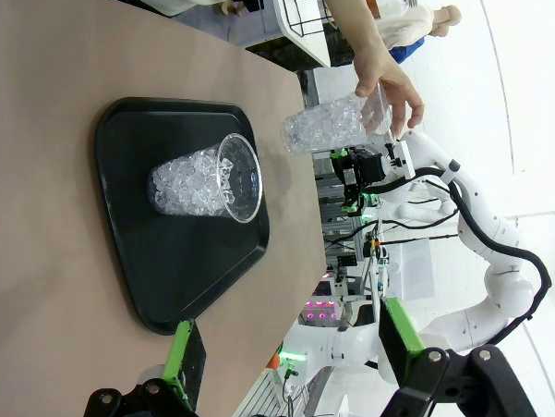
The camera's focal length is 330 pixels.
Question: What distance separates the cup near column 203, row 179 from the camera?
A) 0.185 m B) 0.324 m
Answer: B

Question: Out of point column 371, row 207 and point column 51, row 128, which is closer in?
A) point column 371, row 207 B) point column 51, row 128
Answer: B

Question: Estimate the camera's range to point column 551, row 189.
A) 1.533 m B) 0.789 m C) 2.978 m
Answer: C

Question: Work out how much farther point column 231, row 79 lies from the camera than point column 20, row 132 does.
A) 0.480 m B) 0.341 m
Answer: B

